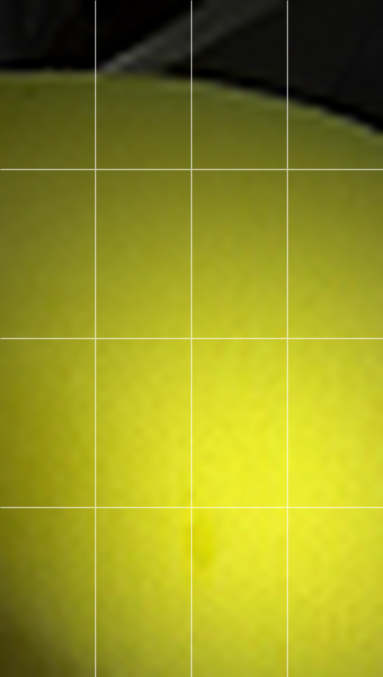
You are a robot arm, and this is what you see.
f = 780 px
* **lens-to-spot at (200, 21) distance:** 186mm
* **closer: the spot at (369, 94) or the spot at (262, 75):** The spot at (262, 75)
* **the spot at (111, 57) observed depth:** 192mm
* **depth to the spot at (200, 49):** 189mm
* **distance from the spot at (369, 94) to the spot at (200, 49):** 157mm
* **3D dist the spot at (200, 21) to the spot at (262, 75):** 25mm
